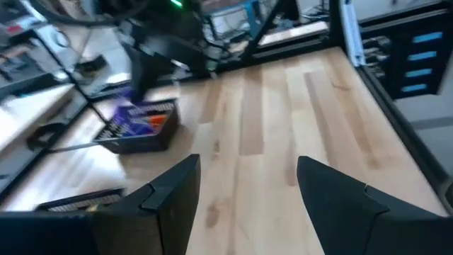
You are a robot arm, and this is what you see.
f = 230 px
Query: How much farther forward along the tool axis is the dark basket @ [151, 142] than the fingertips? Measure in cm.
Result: about 28.5 cm
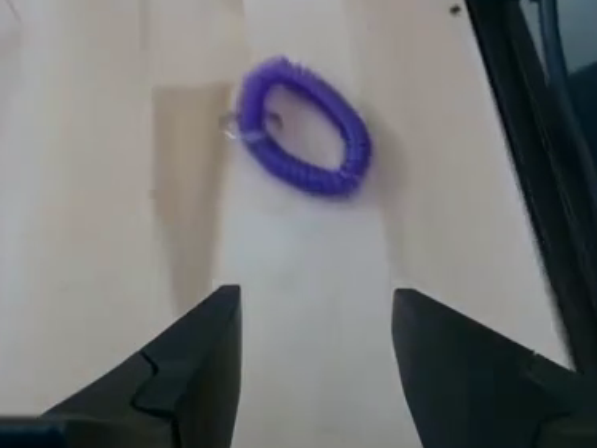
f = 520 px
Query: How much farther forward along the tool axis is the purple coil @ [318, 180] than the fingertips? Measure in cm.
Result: about 8.0 cm
